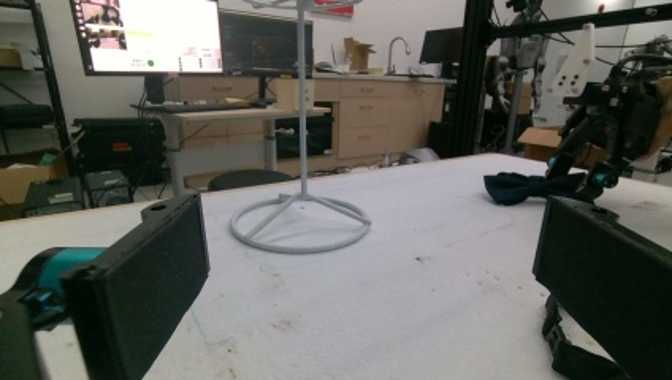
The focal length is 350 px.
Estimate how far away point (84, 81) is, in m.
2.436
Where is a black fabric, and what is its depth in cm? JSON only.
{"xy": [512, 187], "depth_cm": 42.5}
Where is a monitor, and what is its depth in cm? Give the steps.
Pixel: (441, 43)
Endpoints: (441, 29), (441, 62)
Size in the image = 62 - 29 = 33 px
Actual size ≈ 30.7 cm
Depth = focal length * actual size / size in the image = 350 * 30.7 / 33 = 325.6 cm
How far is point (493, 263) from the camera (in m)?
0.276
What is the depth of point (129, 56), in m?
1.406
